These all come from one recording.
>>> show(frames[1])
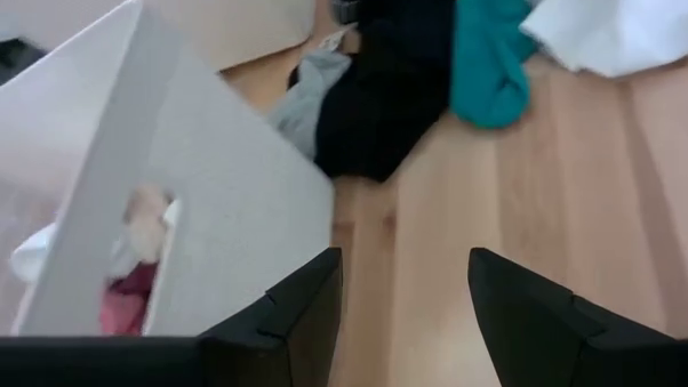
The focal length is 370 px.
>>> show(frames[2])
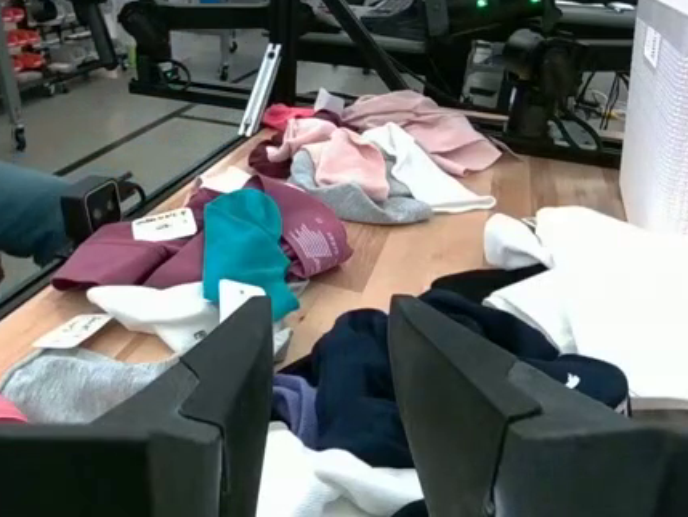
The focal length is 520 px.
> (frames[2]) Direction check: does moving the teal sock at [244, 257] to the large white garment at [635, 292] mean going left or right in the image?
Right
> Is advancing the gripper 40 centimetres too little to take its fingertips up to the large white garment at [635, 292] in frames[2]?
No
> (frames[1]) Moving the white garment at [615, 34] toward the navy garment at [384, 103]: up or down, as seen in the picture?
Down
